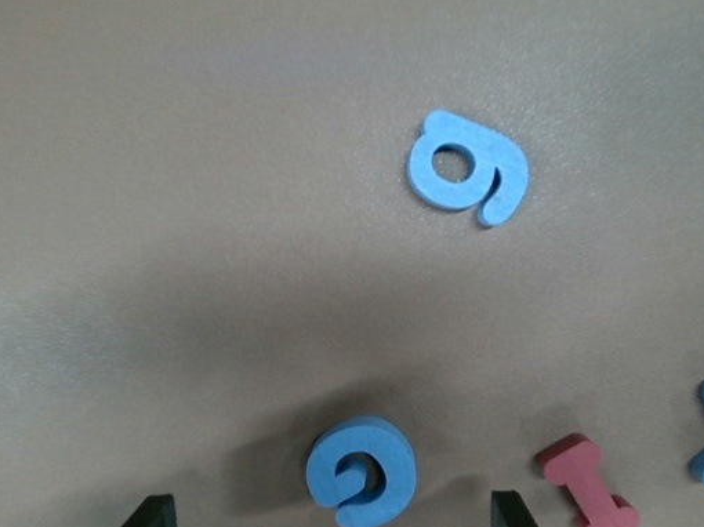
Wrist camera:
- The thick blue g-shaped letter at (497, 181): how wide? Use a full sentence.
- A gripper closing on the thick blue g-shaped letter at (497, 181) needs an opening of about 0.033 m.
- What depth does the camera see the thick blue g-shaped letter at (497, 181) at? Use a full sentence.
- Looking through the camera, the thick blue g-shaped letter at (497, 181) is about 0.147 m away.
